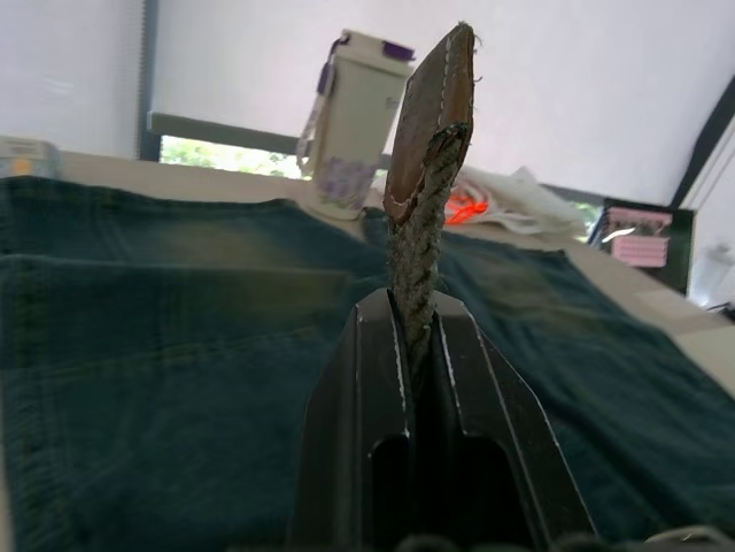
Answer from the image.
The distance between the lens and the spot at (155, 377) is 22.3 cm.
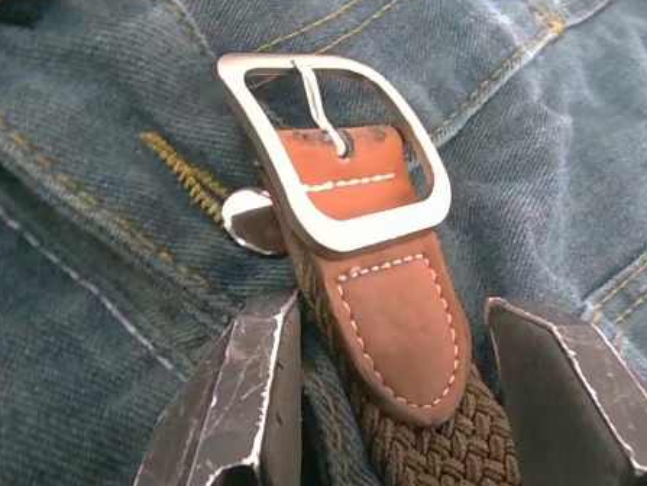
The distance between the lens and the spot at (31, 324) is 9.1 cm.
